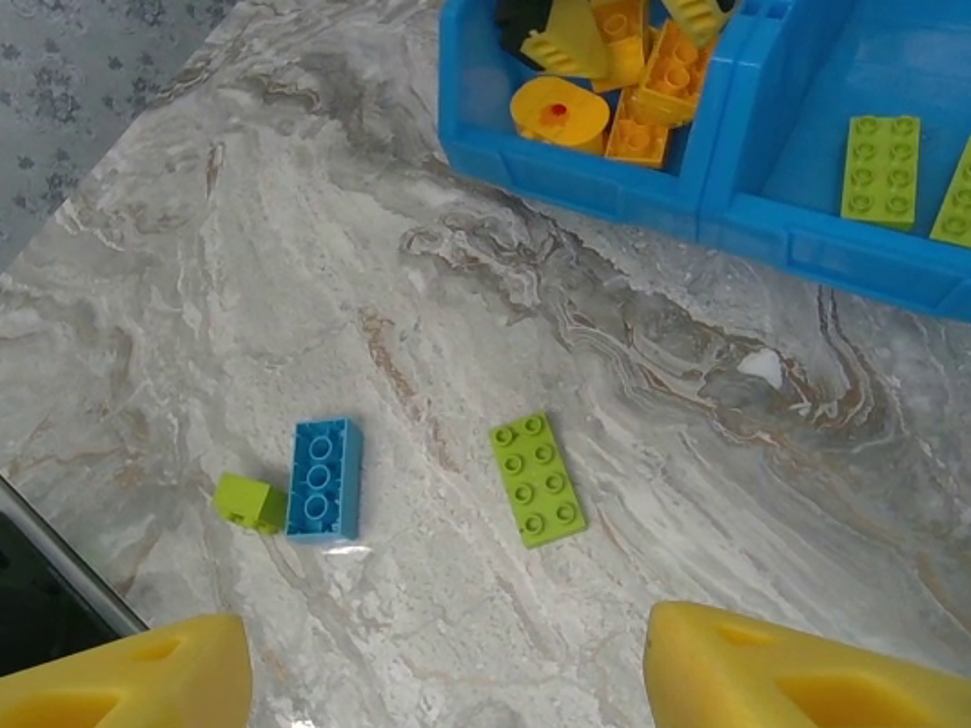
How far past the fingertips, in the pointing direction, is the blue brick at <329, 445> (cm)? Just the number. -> 25.9
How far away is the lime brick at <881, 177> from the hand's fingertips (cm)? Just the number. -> 36.1
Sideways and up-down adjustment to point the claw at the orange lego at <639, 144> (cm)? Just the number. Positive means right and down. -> (+11.3, -1.9)
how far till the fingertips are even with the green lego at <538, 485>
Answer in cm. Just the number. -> 22.4
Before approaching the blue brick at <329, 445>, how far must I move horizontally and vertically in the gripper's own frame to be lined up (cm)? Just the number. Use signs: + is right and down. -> (-5.8, +12.6)
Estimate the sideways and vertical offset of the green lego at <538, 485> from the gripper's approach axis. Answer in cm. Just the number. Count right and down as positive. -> (+4.9, +12.8)
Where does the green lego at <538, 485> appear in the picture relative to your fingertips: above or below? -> above
